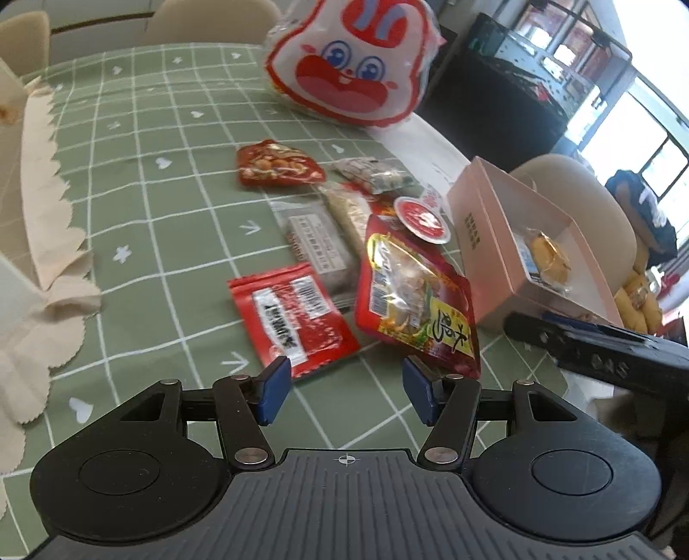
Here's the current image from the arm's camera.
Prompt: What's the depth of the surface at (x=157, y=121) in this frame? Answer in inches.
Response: 10.8 in

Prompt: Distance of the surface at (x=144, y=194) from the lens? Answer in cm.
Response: 21.5 cm

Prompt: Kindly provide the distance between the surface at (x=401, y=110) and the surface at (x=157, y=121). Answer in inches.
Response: 12.1 in

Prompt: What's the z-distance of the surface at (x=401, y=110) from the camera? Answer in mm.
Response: 384 mm

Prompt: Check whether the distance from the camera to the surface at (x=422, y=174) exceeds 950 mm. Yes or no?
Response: no

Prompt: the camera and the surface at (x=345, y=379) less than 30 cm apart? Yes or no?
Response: yes

